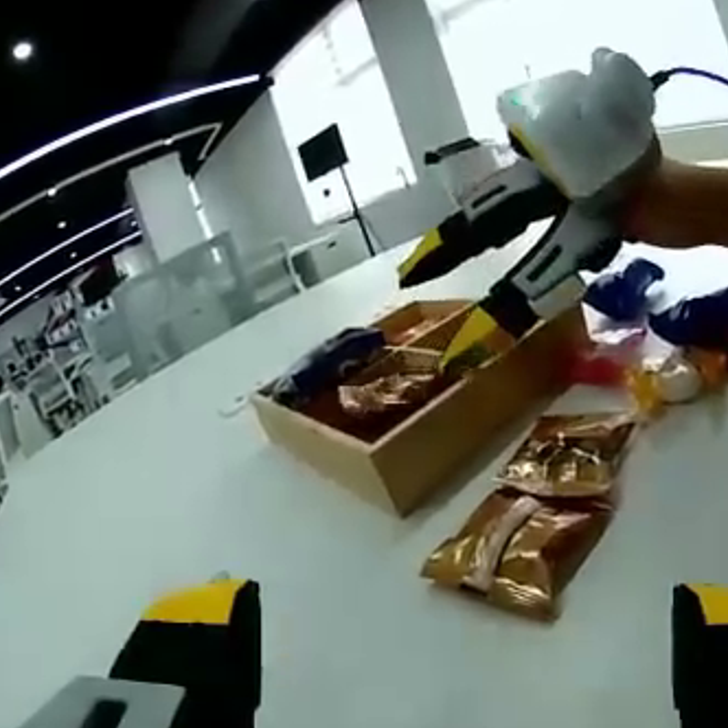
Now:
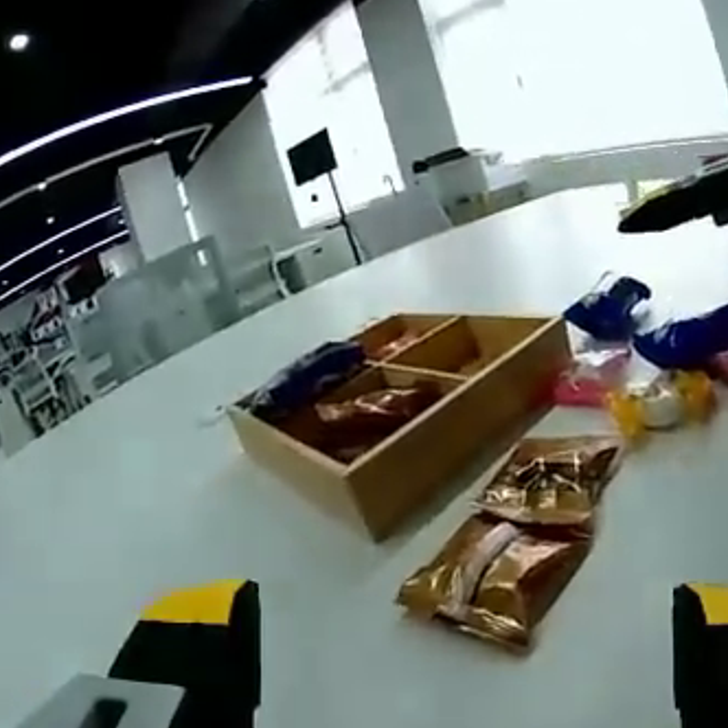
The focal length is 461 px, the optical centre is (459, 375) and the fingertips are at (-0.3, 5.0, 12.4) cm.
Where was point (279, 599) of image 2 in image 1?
[302, 581]
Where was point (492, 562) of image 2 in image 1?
[515, 533]
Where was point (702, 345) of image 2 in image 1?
[716, 322]
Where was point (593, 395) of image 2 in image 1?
[610, 373]
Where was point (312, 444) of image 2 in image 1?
[336, 425]
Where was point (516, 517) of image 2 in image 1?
[537, 490]
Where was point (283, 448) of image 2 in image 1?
[308, 431]
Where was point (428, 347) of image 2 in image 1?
[447, 331]
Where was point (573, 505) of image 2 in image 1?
[593, 477]
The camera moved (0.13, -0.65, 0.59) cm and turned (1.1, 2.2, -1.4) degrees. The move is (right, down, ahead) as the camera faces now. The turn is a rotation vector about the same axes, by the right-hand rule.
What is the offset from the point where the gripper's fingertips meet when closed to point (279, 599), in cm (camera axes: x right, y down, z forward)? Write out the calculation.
Match in image 1: (302, 581)
Lens distortion: too large to triangulate
Depth ≈ 20.5 cm
Right of the camera ≈ -9.3 cm
Down from the camera ≈ 11.6 cm
Offset = (right, down, depth) − fingertips = (-9.3, 11.6, 20.5) − (-0.3, 5.0, 12.4) = (-9.0, 6.6, 8.1) cm
Between the fingers? no
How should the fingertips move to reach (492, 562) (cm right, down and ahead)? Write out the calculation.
Match in image 1: (515, 533)
Lens distortion: too large to triangulate
Depth ≈ 18.0 cm
Right of the camera ≈ 1.4 cm
Down from the camera ≈ 7.8 cm
Offset = (right, down, depth) − fingertips = (1.4, 7.8, 18.0) − (-0.3, 5.0, 12.4) = (1.7, 2.8, 5.6) cm
Between the fingers? no
